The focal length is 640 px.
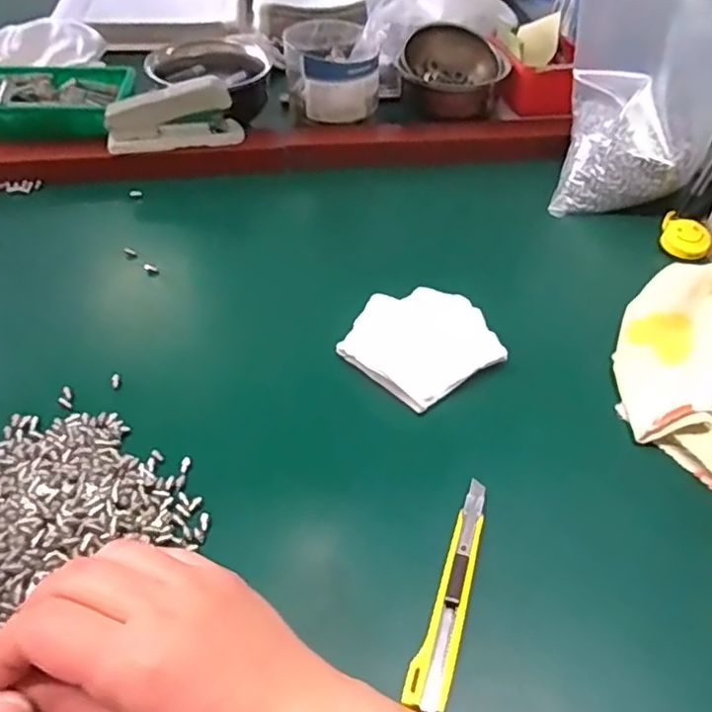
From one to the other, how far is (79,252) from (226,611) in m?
0.534

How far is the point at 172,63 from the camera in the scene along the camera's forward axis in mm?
721

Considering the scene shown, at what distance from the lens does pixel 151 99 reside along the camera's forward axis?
0.630 meters

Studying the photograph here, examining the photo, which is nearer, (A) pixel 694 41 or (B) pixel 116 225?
(A) pixel 694 41

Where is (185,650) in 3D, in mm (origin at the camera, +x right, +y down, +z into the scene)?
(-61, 106, 231)

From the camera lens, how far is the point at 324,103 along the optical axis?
66.8 centimetres

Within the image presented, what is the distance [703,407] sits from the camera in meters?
0.402

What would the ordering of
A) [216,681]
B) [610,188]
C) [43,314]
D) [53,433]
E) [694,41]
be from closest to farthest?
[216,681], [53,433], [694,41], [610,188], [43,314]

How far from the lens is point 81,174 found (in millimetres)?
665

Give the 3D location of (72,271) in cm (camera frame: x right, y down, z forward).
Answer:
(-28.6, -8.5, 68.3)

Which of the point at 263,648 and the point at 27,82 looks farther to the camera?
the point at 27,82

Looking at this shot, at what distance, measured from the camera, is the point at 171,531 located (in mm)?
380

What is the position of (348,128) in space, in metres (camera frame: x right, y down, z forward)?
(-0.006, -0.244, 0.707)

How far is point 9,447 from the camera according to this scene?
0.424 meters

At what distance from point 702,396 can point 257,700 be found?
33.6 cm

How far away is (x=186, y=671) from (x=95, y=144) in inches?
22.22

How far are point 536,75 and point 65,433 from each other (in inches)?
22.60

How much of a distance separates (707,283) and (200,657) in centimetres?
41.8

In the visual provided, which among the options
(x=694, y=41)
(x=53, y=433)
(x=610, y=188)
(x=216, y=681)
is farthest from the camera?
(x=610, y=188)

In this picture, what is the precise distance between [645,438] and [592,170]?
29.7cm

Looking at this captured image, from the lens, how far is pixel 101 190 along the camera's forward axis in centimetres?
68.3

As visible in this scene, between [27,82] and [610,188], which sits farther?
[27,82]

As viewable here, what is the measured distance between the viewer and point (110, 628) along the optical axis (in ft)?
0.758
